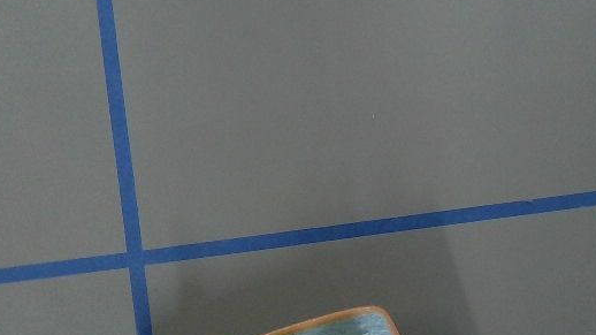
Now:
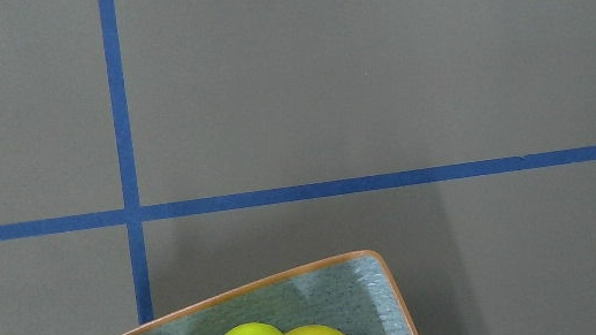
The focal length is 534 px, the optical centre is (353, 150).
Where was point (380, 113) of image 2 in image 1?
[386, 156]
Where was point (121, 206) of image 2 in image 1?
[123, 250]
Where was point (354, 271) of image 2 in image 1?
[360, 326]
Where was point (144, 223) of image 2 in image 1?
[146, 268]
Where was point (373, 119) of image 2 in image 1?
[379, 162]
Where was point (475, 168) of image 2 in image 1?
[483, 213]
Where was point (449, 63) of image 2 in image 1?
[457, 106]
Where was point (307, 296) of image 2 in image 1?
out of view
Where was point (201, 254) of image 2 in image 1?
[204, 299]
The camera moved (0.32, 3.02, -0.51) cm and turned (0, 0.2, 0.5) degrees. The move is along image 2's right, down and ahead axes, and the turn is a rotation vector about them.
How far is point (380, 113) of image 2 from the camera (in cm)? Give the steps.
Match in image 1: (386, 156)
Lens distortion: small
Without the rotation = (386, 156) rotated by (0, -0.2, -0.5) degrees = (384, 156)
Shift in y = 156 − 113 = 43 px
Pixels from centre = 156 − 150 = 6 px
Depth = (focal length × move down − pixels from centre × move ahead) ÷ shift = (534 × 3.02 − 6 × (-0.51)) ÷ 43 = (1612.68 − (-3.06)) ÷ 43 = 1615.74 ÷ 43 = 37.6 cm
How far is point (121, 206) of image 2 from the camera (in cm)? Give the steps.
Match in image 1: (123, 250)
Lens distortion: small
Without the rotation = (123, 250) rotated by (0, -0.2, -0.5) degrees = (122, 252)
Shift in y = 252 − 206 = 46 px
Pixels from centre = 252 − 150 = 102 px
Depth = (focal length × move down − pixels from centre × move ahead) ÷ shift = (534 × 3.02 − 102 × (-0.51)) ÷ 46 = (1612.68 − (-52.02)) ÷ 46 = 1664.7 ÷ 46 = 36.2 cm
